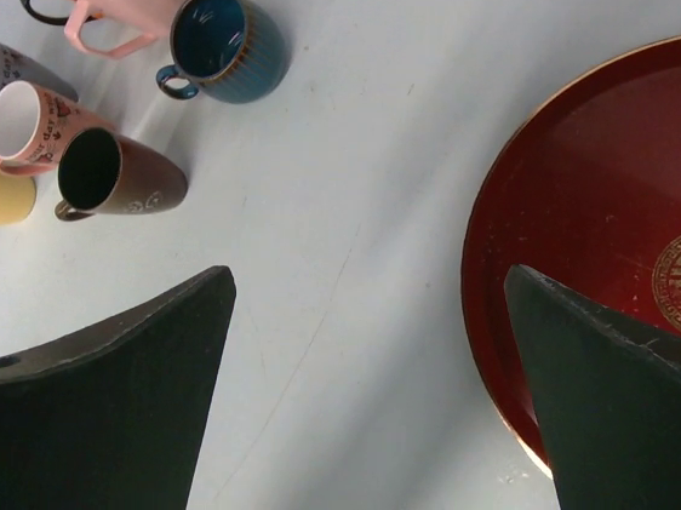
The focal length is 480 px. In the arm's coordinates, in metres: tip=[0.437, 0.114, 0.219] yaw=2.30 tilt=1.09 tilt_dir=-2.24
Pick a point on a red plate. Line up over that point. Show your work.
Red plate: at (622, 192)
Where the gripper would land: (460, 290)
Gap right in the image ≈ 0.106 m
Gap up in the image ≈ 0.061 m
Image right, in the arm's axes = (cos(yaw), sin(yaw)) = (cos(2.30), sin(2.30)) = (-0.666, 0.746)
Image up, in the arm's axes = (-sin(yaw), cos(yaw)) = (-0.746, -0.666)
Move = gap right × image right + gap up × image up = 0.106 × (-0.666, 0.746) + 0.061 × (-0.746, -0.666) = (-0.116, 0.038) m
New position = tip + move = (0.437, 0.114) + (-0.116, 0.038) = (0.321, 0.152) m
Distance to move = √((-0.116)² + 0.038²) = 0.122 m
Lined up before moving (within 0.02 m)? 0.122 ≥ 0.02, so no
